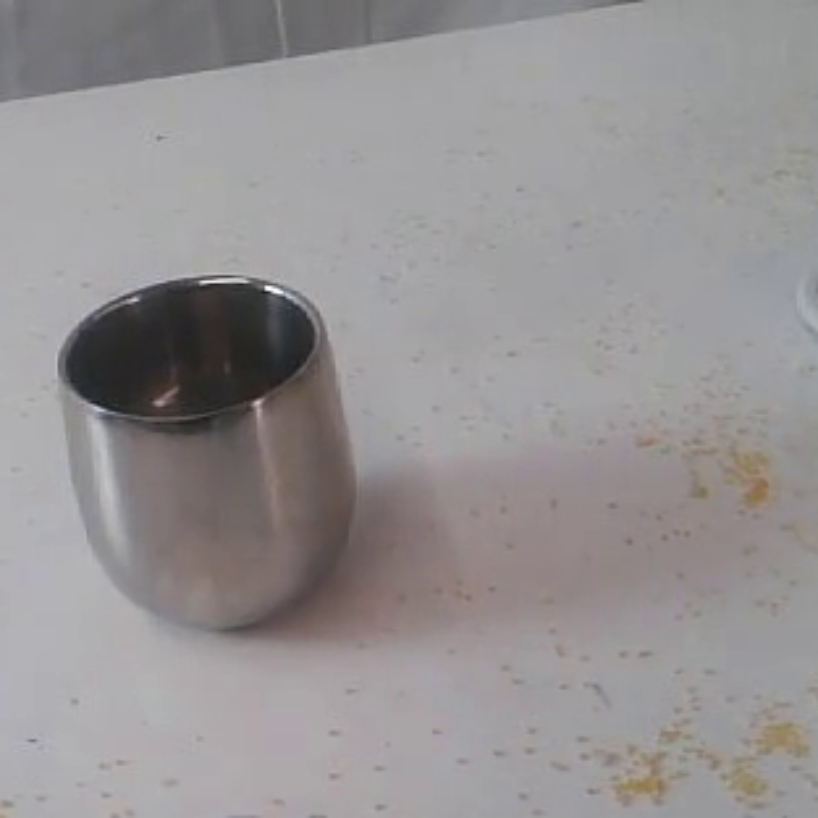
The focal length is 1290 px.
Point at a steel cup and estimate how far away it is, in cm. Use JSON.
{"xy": [208, 452], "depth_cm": 30.5}
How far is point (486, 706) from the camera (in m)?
0.321
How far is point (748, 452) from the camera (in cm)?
38.4
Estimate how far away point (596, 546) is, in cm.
36.1
